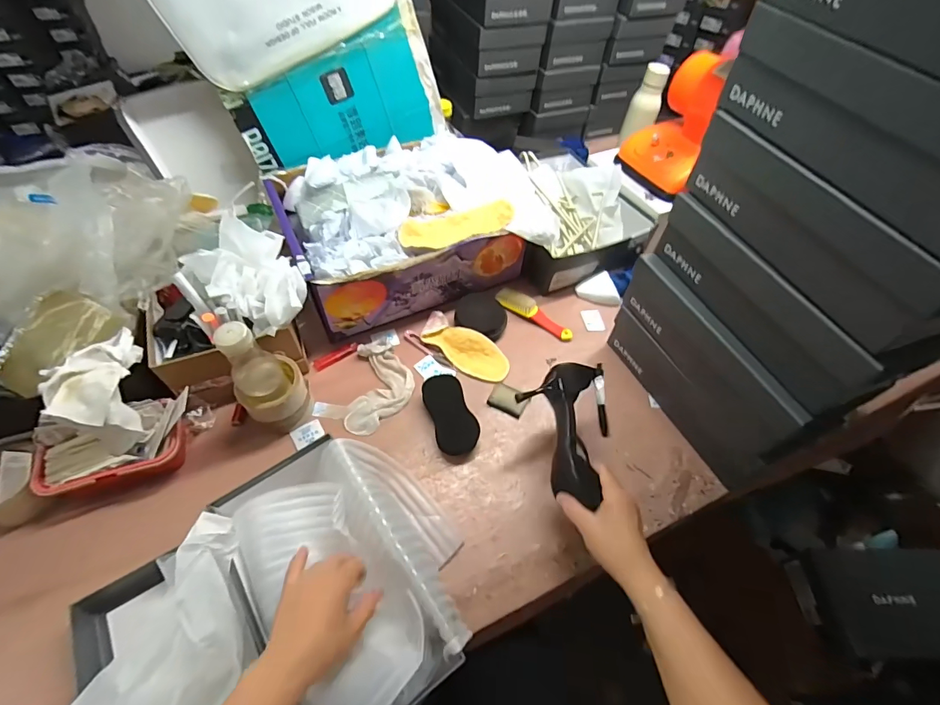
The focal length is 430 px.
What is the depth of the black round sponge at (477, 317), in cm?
77.0
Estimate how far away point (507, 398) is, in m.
0.685
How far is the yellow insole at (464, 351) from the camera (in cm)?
72.8
